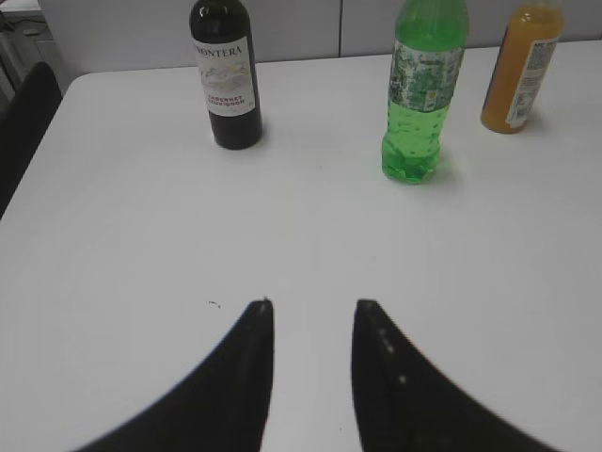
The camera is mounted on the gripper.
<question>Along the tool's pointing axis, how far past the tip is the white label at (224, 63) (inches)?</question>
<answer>15.6 in.</answer>
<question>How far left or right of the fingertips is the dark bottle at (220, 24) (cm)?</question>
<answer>8.6 cm left.</answer>
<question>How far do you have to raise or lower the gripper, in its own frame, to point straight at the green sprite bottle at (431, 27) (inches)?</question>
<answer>3.2 in up.</answer>
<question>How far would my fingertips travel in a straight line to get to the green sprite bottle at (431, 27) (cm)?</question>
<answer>33.3 cm.</answer>
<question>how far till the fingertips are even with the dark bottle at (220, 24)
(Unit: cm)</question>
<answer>38.7 cm.</answer>
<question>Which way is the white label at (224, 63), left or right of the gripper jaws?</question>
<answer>Left.</answer>
